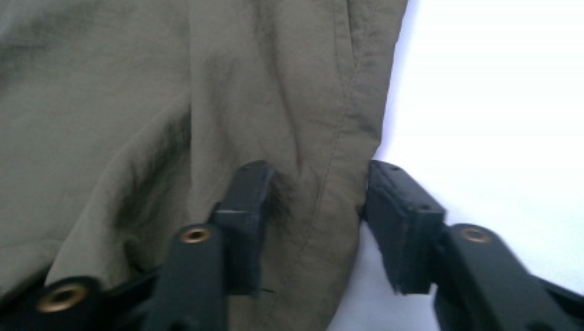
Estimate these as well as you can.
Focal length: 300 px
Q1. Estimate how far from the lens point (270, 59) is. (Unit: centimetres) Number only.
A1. 12

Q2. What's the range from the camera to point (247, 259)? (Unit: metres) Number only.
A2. 0.07

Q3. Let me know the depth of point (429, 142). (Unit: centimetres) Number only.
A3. 13

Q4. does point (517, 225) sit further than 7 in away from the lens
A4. no

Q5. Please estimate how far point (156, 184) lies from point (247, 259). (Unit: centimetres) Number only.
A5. 6

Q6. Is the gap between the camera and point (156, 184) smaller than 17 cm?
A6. yes

